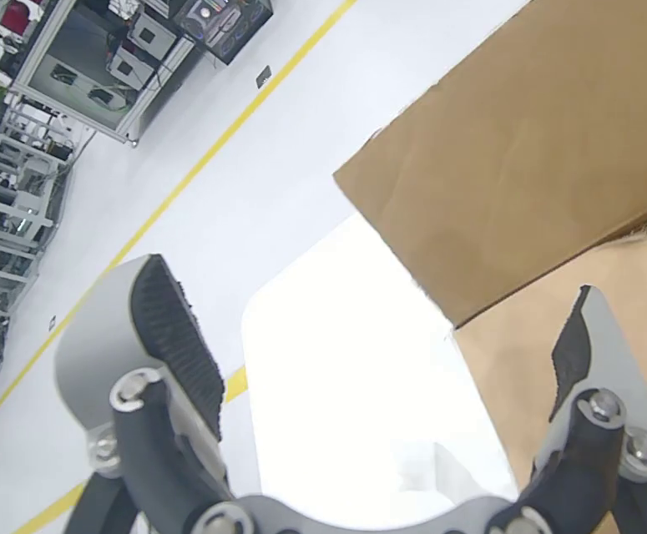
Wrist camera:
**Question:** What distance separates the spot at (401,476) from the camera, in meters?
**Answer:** 0.405 meters or so.

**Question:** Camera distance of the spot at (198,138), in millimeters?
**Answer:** Estimated at 2523 millimeters.

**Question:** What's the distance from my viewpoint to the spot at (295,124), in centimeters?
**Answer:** About 187.0 centimeters.

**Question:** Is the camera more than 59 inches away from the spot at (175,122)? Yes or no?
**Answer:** yes

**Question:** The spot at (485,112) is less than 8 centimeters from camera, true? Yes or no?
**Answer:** no

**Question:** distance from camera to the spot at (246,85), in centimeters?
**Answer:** The camera is 230.9 centimeters from the spot at (246,85).

